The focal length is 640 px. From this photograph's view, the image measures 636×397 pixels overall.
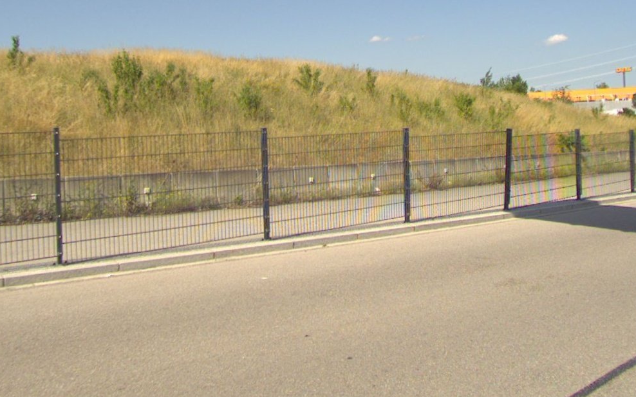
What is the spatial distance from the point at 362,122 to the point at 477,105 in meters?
11.3

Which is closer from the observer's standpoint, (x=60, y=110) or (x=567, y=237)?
(x=567, y=237)

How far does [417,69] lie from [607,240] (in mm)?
35513

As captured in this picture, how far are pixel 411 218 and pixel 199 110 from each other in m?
12.2

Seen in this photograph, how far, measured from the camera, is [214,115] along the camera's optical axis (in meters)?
20.6

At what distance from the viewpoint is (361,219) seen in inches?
412

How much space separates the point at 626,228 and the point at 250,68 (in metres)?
21.2

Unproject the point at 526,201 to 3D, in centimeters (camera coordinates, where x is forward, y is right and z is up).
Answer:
(1309, 411, -2)

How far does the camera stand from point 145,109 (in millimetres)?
18991

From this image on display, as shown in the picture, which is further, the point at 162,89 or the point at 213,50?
the point at 213,50

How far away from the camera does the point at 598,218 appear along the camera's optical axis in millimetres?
10593

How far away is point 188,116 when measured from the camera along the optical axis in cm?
1950

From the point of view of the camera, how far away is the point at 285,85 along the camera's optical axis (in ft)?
92.7

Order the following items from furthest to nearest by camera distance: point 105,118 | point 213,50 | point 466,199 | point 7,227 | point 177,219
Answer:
point 213,50 > point 105,118 > point 466,199 > point 177,219 > point 7,227

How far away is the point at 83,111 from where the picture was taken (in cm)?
1638

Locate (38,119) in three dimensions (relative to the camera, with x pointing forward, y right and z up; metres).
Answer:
(15.03, -6.81, 1.84)

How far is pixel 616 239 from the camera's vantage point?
874 cm

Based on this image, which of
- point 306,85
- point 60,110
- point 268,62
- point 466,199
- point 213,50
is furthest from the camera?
point 213,50

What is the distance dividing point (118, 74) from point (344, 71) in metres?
16.3

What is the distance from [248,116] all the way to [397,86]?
37.9 feet

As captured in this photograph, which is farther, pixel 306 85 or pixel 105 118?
pixel 306 85

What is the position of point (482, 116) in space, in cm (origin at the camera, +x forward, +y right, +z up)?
(3112, 788, 386)

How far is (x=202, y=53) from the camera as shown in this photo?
30.3 meters
